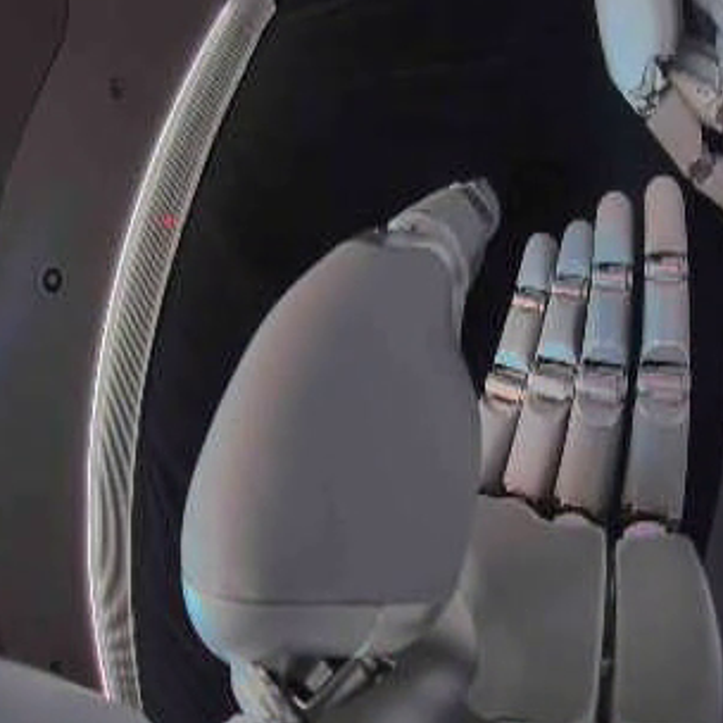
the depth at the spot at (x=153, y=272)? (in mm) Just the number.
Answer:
1050
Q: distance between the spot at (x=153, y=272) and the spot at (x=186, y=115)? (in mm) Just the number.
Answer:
514
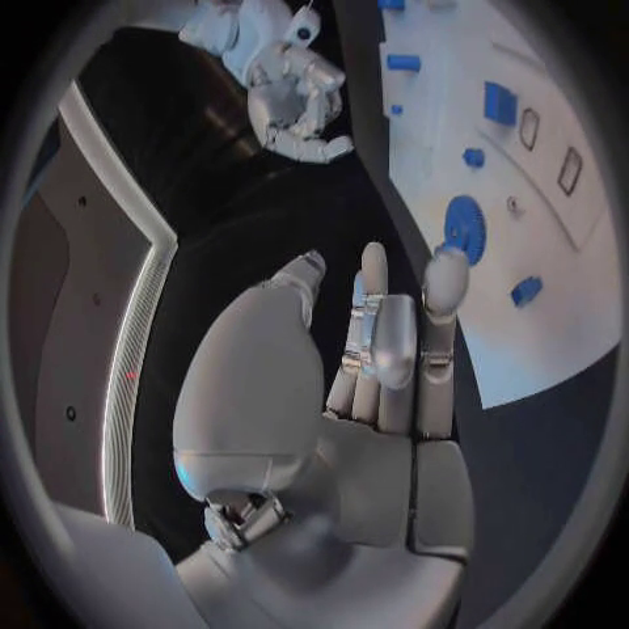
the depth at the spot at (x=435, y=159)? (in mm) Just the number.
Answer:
164
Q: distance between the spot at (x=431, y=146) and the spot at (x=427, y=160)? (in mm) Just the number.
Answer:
23
